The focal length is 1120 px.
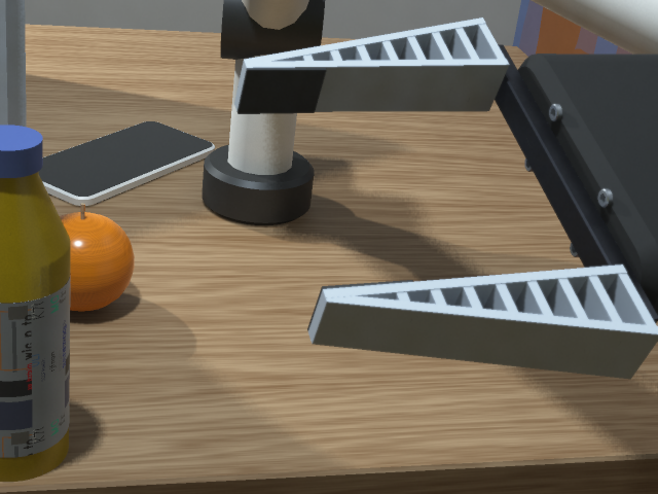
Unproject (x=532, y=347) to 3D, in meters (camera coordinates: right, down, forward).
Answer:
(0.049, 0.024, 0.272)

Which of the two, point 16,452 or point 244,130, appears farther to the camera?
point 244,130

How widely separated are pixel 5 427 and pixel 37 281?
8.0 cm

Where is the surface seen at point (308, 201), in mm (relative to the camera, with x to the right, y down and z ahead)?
(-15, -35, 854)

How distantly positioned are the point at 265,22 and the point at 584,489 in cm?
37.1

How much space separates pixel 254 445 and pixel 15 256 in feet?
0.57

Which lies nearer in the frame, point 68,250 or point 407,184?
point 68,250

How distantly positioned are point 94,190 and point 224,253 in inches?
4.80

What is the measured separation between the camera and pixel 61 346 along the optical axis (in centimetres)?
53.7

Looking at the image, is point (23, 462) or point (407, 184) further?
point (407, 184)

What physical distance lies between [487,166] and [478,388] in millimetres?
357

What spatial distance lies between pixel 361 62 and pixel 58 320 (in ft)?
0.87

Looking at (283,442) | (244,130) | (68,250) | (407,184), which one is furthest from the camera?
(407,184)

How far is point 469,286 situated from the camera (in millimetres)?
269

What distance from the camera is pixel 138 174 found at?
872mm

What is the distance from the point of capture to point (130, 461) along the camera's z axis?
1.891 feet

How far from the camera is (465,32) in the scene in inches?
13.52

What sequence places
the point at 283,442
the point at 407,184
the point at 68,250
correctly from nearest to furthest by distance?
1. the point at 68,250
2. the point at 283,442
3. the point at 407,184

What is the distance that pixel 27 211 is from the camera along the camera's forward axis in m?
0.50

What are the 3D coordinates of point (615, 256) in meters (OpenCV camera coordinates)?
(0.075, 0.003, 0.293)

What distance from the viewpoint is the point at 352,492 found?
0.60 meters

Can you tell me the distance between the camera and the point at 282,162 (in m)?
0.83

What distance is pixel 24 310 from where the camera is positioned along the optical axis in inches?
20.09
